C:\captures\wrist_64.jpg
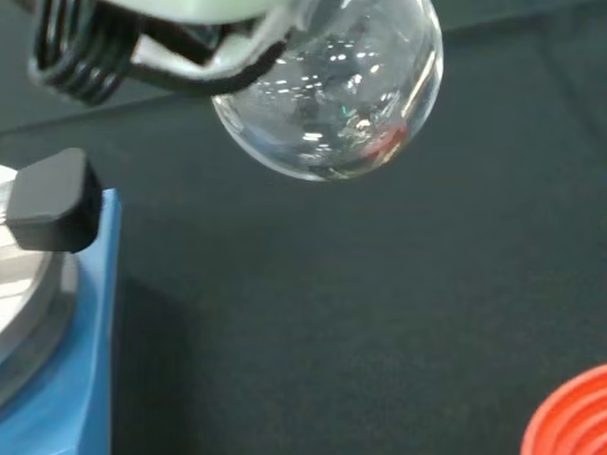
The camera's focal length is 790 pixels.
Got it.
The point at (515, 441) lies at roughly 320 millimetres from the camera.
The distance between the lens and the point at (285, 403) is 347 millimetres.
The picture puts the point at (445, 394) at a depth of 340 millimetres.
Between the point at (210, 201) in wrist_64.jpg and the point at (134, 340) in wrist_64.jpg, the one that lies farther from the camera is the point at (210, 201) in wrist_64.jpg.
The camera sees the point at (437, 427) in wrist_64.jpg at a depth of 329 millimetres.
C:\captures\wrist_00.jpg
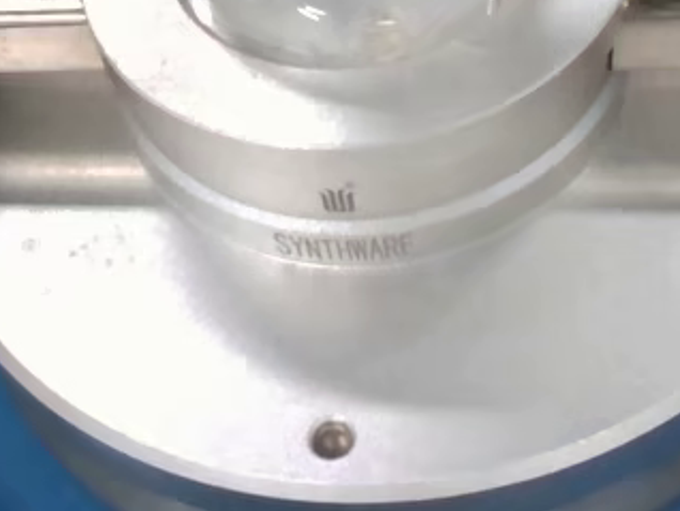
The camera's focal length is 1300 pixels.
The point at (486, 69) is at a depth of 169 millimetres.
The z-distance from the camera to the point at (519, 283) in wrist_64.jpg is 377 millimetres.
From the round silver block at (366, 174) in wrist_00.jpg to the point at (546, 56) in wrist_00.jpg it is 28 millimetres.
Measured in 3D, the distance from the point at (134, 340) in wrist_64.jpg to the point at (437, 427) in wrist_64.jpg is 152 millimetres.
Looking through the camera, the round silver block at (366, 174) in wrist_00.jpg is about 170 millimetres away.
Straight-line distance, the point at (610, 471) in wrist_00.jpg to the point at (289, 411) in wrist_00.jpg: 43 millimetres.
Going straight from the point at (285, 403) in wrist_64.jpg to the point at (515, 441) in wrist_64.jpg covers 97 millimetres.
